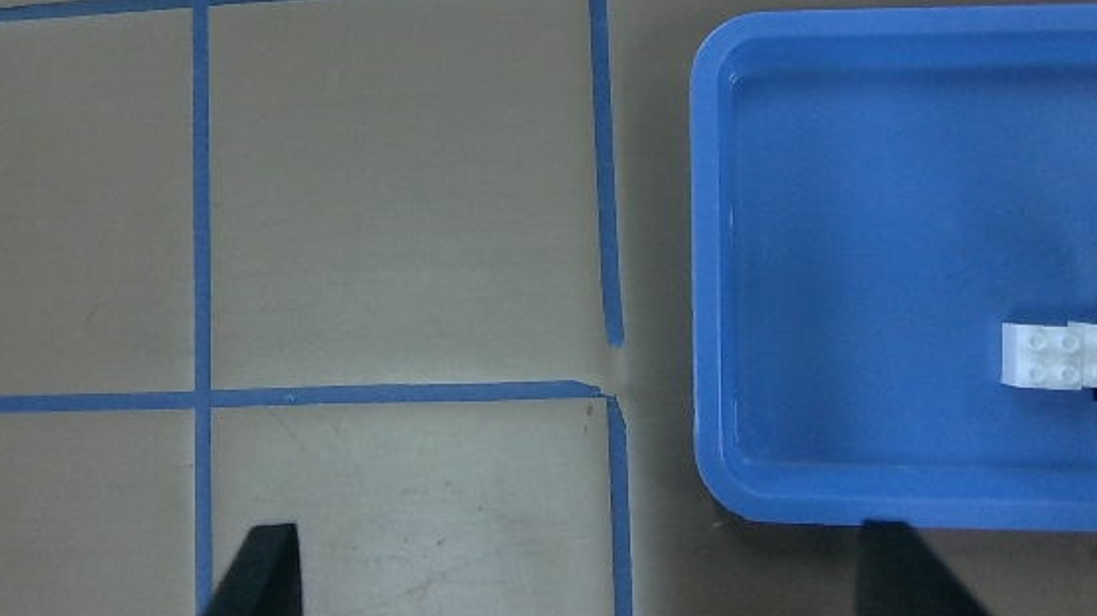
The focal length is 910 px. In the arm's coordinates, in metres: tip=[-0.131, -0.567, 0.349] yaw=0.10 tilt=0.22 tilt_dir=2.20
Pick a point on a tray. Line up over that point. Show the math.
Tray: at (916, 176)
Spot straight below the gripper: (609, 359)
Gap right in the image: about 0.170 m
Gap up in the image: about 0.099 m
Image right, in the arm's axes = (cos(yaw), sin(yaw)) = (cos(0.10), sin(0.10)) = (0.995, 0.100)
Image up, in the arm's axes = (-sin(yaw), cos(yaw)) = (-0.100, 0.995)
Move = gap right * image right + gap up * image up = 0.170 * (0.995, 0.100) + 0.099 * (-0.100, 0.995) = (0.159, 0.116) m
Target = tip + move = (-0.131, -0.567) + (0.159, 0.116) = (0.028, -0.451) m
Distance to move = sqrt(0.159^2 + 0.116^2) = 0.197 m
Lined up before moving (within 0.02 m)? 0.197 >= 0.02, so no
